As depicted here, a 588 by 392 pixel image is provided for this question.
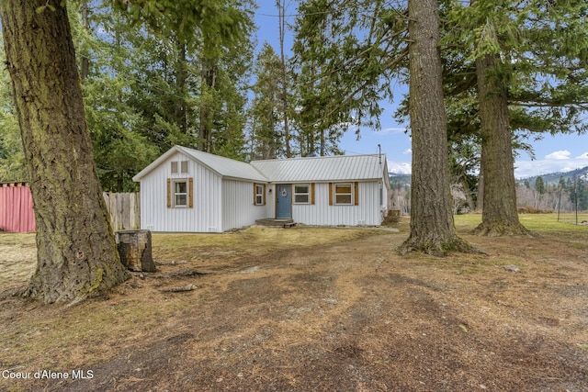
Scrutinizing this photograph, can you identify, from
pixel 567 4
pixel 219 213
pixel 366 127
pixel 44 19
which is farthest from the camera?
pixel 219 213

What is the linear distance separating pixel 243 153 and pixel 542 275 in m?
18.8

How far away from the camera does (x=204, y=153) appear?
1273 centimetres

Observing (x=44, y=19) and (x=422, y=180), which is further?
(x=422, y=180)

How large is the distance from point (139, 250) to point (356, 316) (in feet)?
10.8

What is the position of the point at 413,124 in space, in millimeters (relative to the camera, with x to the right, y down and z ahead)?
(2488, -1487, 6035)

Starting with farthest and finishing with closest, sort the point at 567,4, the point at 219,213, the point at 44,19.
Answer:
the point at 219,213
the point at 567,4
the point at 44,19

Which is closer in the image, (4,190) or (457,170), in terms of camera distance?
(4,190)

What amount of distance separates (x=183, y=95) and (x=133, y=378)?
1773cm

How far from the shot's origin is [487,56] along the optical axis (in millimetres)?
8031

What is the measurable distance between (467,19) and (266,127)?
1647cm

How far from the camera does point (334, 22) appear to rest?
761cm

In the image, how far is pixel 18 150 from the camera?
45.6 feet

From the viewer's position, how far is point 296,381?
188cm

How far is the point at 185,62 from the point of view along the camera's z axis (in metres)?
16.4

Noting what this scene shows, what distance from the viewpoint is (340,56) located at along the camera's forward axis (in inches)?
294

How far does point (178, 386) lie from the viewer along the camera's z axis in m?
1.85

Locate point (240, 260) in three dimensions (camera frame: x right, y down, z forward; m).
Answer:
(-1.12, 1.35, 6.09)

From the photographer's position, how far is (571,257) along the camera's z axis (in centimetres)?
525

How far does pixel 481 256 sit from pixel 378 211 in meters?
7.92

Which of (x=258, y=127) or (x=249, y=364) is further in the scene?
(x=258, y=127)

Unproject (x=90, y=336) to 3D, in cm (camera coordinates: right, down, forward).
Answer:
(-181, 125, 259)

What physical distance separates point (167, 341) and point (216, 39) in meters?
3.51
